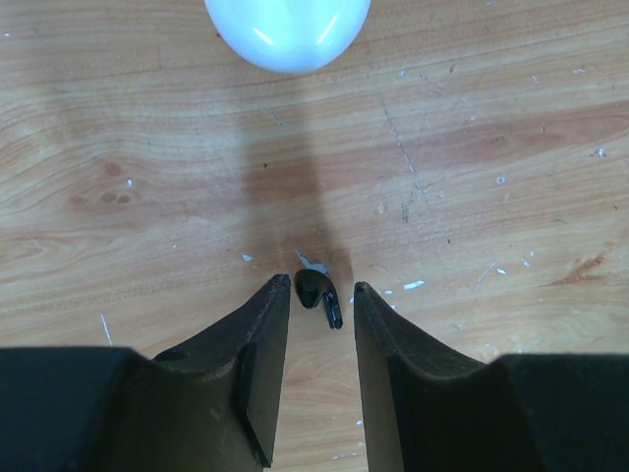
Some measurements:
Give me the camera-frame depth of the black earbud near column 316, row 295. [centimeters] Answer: 15.7 centimeters
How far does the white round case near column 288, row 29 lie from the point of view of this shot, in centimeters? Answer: 10.8 centimeters
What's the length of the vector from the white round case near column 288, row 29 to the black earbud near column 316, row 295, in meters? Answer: 0.096 meters
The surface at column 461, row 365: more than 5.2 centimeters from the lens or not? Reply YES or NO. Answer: YES
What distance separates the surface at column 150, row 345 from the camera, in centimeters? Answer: 16.6 centimeters
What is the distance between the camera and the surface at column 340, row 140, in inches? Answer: 5.5 inches
